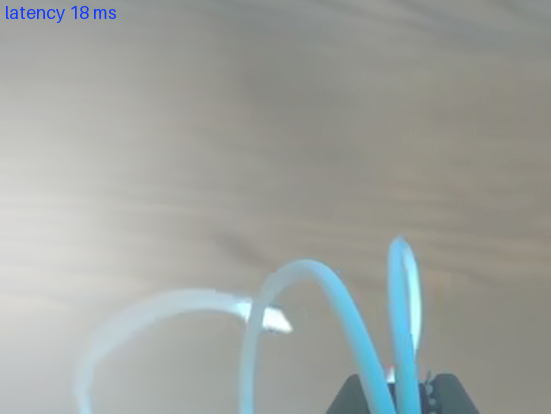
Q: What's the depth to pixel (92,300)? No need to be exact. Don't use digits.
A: Forty centimetres.
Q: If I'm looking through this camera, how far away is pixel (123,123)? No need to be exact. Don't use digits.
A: Forty-three centimetres.
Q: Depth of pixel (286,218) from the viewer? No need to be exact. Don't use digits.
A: Forty-three centimetres.
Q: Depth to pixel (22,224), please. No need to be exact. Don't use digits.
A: Forty centimetres.
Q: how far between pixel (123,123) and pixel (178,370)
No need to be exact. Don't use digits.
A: Sixteen centimetres.
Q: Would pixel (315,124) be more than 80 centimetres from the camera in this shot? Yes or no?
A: No.
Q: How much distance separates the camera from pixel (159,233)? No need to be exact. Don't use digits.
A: Forty-one centimetres.
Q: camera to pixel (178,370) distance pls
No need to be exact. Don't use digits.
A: Thirty-nine centimetres.
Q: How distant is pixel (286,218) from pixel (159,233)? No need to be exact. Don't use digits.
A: Eight centimetres.
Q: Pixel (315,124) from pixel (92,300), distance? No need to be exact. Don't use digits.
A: Eighteen centimetres.
